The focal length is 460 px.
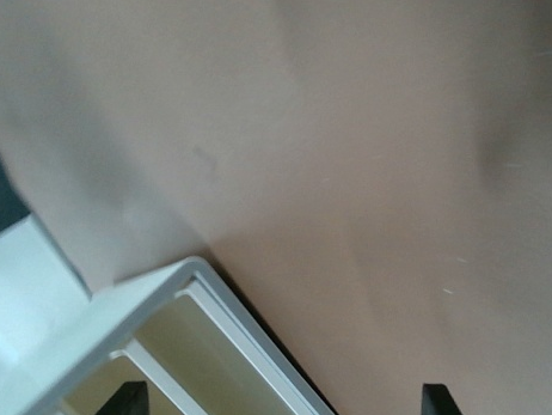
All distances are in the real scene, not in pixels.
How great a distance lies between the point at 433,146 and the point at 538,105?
0.045 metres

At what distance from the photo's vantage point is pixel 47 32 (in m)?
0.357

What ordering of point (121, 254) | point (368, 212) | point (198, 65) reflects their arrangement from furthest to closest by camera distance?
point (121, 254) → point (198, 65) → point (368, 212)

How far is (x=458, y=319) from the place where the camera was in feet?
0.776

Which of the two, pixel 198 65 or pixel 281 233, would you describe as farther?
pixel 281 233

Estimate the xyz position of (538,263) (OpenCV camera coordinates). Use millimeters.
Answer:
(109, 23, 183)

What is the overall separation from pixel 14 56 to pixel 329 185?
0.329 meters

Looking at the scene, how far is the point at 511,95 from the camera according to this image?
15.3 centimetres

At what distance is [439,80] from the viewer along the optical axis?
0.552 feet

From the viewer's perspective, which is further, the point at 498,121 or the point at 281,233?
the point at 281,233

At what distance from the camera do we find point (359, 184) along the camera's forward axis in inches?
8.97

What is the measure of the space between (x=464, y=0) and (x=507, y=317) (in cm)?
14.5

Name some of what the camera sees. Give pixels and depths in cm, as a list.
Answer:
- cabinet (276, 373): 40.8 cm

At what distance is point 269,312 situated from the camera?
390 mm

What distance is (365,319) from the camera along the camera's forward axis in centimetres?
29.8

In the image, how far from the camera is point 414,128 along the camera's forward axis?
0.616 feet

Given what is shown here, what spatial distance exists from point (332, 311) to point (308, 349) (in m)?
0.082

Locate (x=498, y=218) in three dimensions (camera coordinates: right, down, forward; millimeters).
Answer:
(92, 4, 183)
